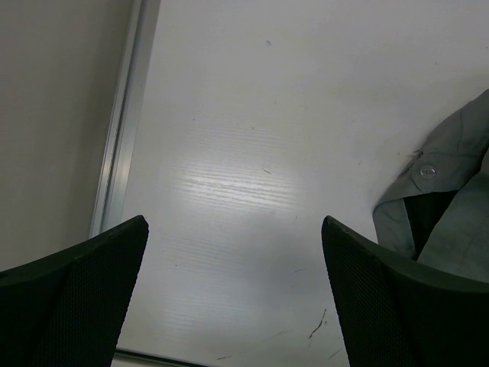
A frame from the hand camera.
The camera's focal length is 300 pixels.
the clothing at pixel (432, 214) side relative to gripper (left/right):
right
